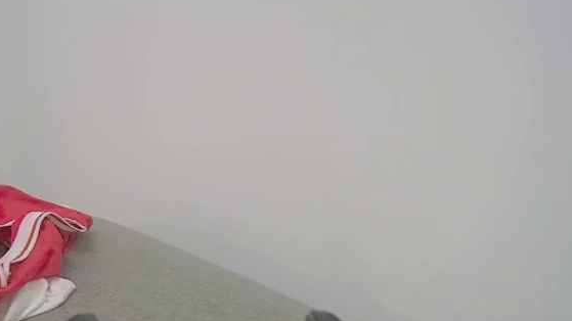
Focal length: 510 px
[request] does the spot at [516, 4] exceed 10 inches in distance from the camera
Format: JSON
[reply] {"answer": true}
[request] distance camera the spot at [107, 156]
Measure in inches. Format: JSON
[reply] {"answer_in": 29.5}
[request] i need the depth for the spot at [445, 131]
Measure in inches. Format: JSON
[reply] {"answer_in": 21.1}
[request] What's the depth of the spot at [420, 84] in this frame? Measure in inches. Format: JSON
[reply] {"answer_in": 21.1}
